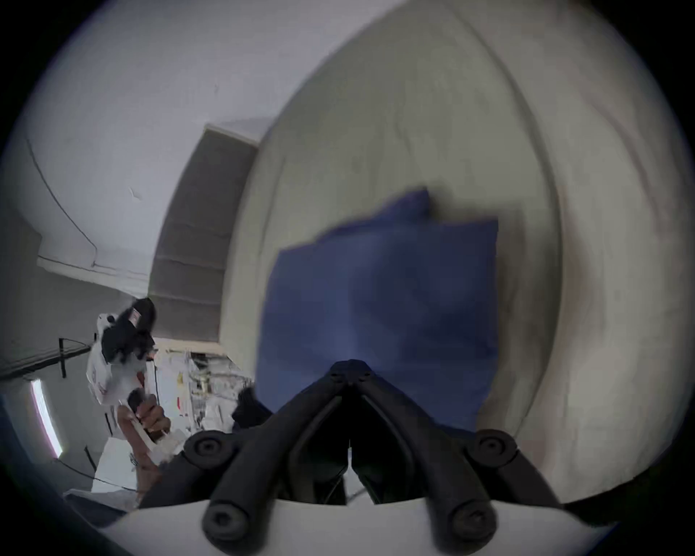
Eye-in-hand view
(1) Please give distance of the spot at pixel [421, 167] from the spot at pixel [268, 249]. In inches, please. Number only.
Solution: 12.5
(2) Looking at this photo, what's the depth of the spot at pixel [289, 120] (inches)? Number only.
Solution: 20.8
(3) Quick sanity check: the spot at pixel [268, 249] more than 20 in out from the camera? Yes or no?
Solution: No.
(4) Which is at a greater distance from the camera, the spot at pixel [421, 167] or the spot at pixel [305, 210]?
Solution: spot at pixel [305, 210]
(5) Work out which of the spot at pixel [192, 415] and the spot at pixel [208, 411] is closer to the camera.
Solution: spot at pixel [192, 415]
(6) How far into the scene is the spot at pixel [211, 375], counting from the camera (inches)? Number only.
Solution: 69.4
